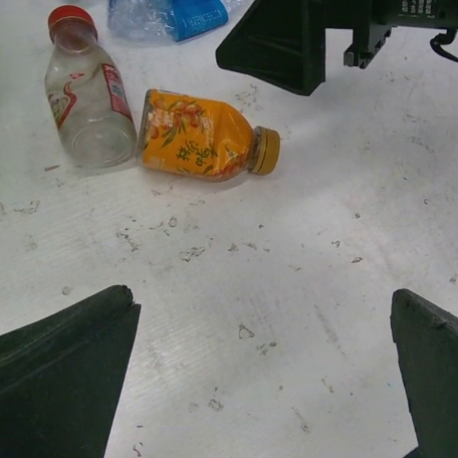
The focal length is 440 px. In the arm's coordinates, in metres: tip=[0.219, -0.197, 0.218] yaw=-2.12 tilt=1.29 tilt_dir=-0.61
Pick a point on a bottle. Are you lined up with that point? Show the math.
Bottle: pixel (84, 87)
Where the gripper would land, going straight down: (211, 368)
Error right in the picture ≈ -0.119 m
Error up in the picture ≈ 0.204 m
Picture right, in the arm's axes = (cos(yaw), sin(yaw)) = (cos(-2.12), sin(-2.12)) = (-0.522, -0.853)
Picture up, in the arm's axes = (-sin(yaw), cos(yaw)) = (0.853, -0.522)
Move = error right · picture right + error up · picture up = -0.119 · (-0.522, -0.853) + 0.204 · (0.853, -0.522) = (0.236, -0.005) m
New position = tip + move = (0.219, -0.197) + (0.236, -0.005) = (0.455, -0.202) m
Length of the move = √(0.236² + (-0.005)²) = 0.236 m
Lined up (within 0.02 m)? 0.236 ≥ 0.02, so no
